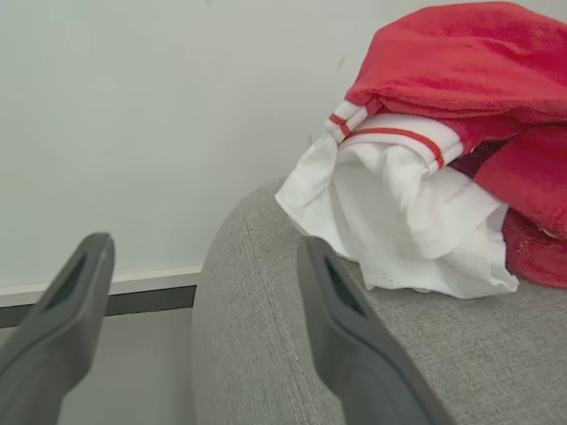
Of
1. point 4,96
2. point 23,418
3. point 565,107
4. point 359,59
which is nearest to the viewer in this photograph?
point 23,418

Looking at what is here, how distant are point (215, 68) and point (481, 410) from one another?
0.44 meters

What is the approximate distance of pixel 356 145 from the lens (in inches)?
9.01

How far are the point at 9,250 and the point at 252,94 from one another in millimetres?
378

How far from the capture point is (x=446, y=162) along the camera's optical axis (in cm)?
20.9

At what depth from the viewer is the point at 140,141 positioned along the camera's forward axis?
21.37 inches

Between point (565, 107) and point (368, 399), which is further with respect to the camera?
point (565, 107)

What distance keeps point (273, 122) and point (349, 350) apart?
1.681ft

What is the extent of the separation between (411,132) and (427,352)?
0.09 m

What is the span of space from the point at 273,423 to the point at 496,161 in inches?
5.87

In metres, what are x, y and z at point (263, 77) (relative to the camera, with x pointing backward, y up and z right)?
(-0.542, 0.156, -0.025)

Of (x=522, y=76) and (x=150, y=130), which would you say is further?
(x=150, y=130)

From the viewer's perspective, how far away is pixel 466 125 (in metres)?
0.21

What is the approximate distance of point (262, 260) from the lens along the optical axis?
0.917ft

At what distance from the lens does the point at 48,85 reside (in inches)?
18.98

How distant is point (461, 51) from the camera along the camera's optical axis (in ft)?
0.76

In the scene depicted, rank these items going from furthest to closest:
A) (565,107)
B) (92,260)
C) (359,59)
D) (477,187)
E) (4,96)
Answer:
1. (359,59)
2. (4,96)
3. (477,187)
4. (565,107)
5. (92,260)

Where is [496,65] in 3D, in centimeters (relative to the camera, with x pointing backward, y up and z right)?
(-22.4, 6.6, 9.4)

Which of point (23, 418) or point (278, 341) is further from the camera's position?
point (278, 341)

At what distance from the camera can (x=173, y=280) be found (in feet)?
2.14

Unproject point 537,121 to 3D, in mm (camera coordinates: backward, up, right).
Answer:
(-199, 36, 99)

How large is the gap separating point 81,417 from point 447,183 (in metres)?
0.51

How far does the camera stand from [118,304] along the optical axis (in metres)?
0.66
